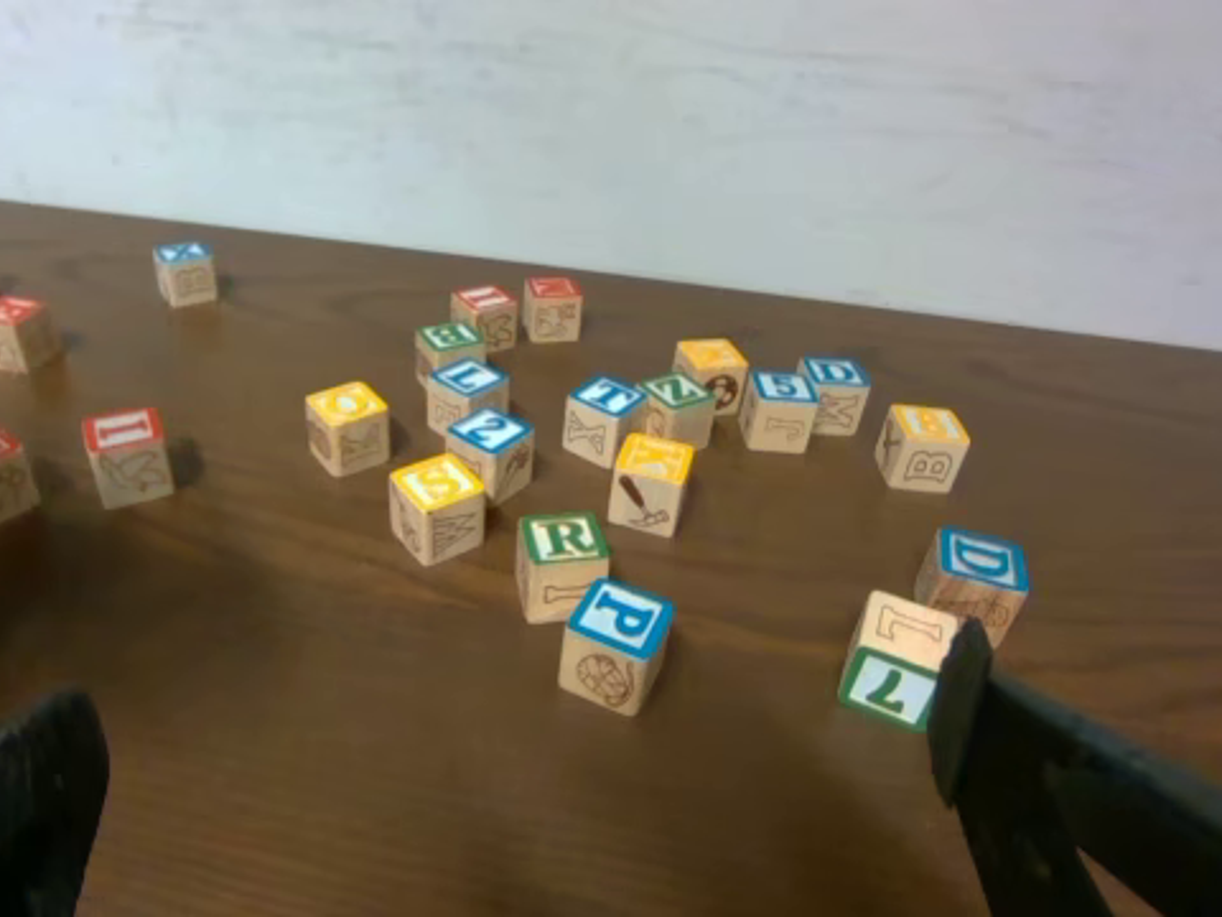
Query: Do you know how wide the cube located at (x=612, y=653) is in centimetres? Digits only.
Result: 3.2
